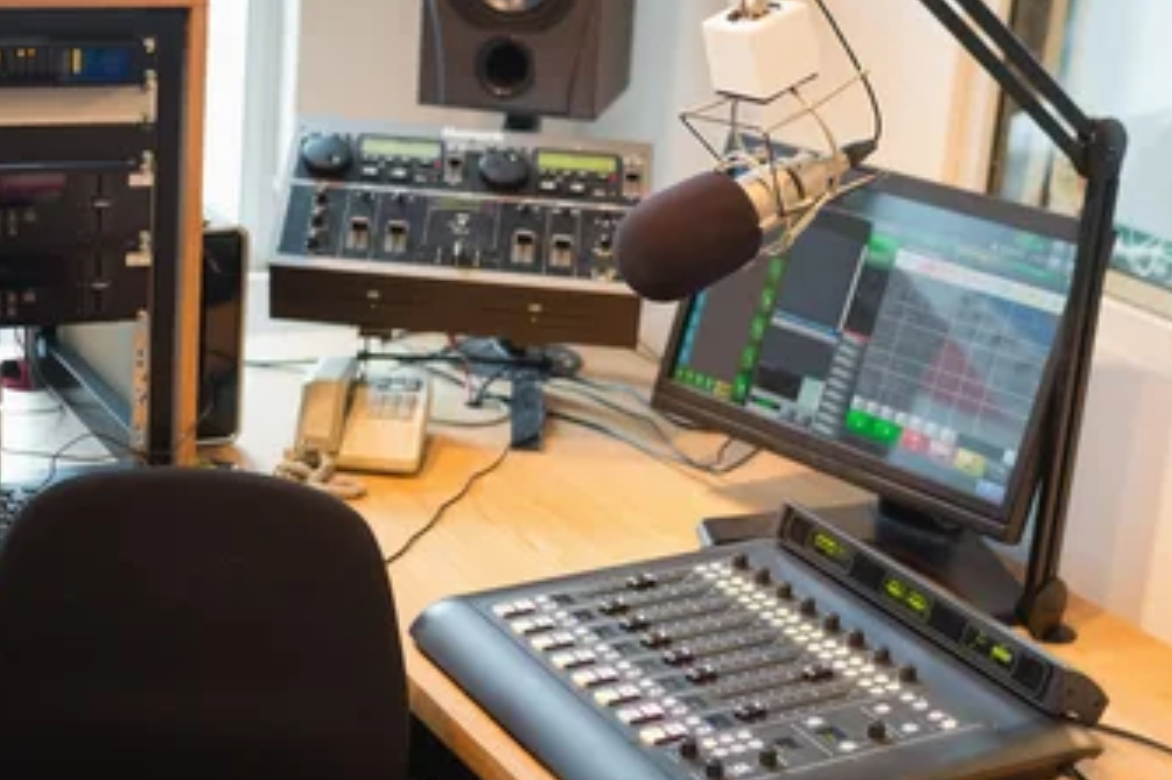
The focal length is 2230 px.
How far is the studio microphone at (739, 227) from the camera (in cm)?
177.7
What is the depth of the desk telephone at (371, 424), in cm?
243.4
